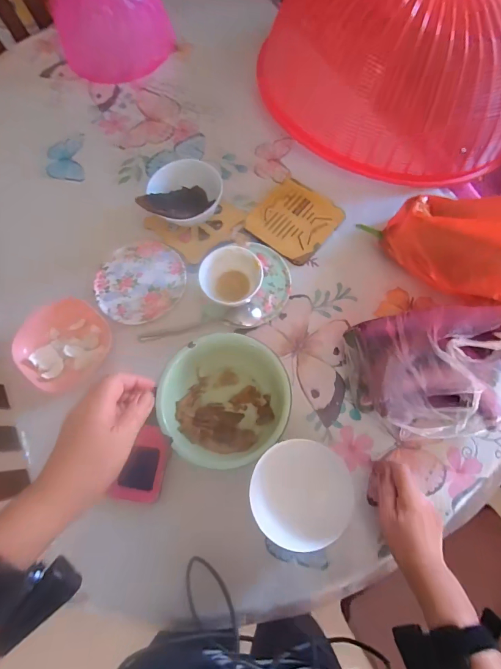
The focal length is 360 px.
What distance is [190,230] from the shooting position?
68.5 centimetres

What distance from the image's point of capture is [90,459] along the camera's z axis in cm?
31.4

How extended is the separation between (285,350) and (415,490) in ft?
0.87

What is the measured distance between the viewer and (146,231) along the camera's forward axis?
0.70 m

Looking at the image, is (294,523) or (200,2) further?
(200,2)

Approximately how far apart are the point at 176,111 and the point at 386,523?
890 mm

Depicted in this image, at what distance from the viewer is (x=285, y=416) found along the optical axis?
0.50m

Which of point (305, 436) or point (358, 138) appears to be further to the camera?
point (358, 138)

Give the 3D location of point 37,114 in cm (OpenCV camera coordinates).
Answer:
(-48.5, -50.1, 82.8)

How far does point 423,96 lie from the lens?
0.61 m

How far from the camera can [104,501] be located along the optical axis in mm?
554

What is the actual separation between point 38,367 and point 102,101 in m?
0.64

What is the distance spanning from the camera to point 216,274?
2.001ft

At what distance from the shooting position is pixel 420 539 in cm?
43.3

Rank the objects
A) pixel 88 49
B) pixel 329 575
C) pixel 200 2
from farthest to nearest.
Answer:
pixel 200 2
pixel 88 49
pixel 329 575

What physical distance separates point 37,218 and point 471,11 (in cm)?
84.9

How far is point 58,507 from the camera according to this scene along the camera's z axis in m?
0.30

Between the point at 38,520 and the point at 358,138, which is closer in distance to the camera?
the point at 38,520

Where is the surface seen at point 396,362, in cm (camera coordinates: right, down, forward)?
(19.6, 3.8, 48.7)

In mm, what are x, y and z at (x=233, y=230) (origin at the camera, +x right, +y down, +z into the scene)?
(-32, -194, 682)

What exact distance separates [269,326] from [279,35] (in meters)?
0.60

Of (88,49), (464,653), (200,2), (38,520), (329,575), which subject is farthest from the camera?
(200,2)

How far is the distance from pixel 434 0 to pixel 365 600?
1124 millimetres
